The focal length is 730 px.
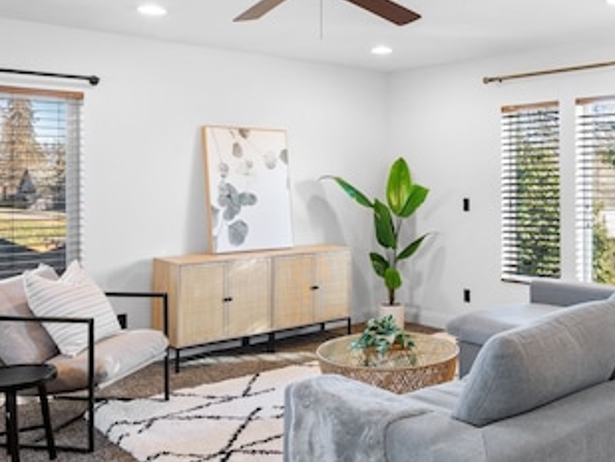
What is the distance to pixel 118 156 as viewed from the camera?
212 inches

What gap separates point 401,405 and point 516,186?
385 centimetres

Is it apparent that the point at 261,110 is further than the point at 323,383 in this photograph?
Yes

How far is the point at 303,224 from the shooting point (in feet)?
20.8

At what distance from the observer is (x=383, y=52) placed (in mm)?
5766

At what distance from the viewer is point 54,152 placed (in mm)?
5179

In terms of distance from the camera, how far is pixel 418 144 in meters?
6.50

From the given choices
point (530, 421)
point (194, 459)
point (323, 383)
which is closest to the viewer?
point (530, 421)

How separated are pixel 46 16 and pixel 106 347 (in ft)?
7.20

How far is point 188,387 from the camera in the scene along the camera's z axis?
15.6 ft

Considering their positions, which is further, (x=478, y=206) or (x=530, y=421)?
(x=478, y=206)

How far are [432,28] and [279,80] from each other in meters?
1.67

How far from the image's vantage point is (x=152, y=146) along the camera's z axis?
553 centimetres

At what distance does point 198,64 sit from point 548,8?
8.95 feet

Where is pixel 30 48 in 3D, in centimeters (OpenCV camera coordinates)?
(-178, -120, 498)

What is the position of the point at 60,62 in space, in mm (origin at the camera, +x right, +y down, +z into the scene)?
(-1633, -1138, 5102)

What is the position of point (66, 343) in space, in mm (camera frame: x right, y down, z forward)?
(-1199, 560, 3959)

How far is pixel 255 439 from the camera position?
3.79 m

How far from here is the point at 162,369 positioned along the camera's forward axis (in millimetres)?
5240

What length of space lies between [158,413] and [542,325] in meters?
2.63

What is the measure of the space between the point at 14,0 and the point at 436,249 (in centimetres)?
376

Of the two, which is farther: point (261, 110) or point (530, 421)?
point (261, 110)

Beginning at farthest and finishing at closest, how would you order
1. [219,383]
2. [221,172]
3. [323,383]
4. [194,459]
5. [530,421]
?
[221,172], [219,383], [194,459], [323,383], [530,421]
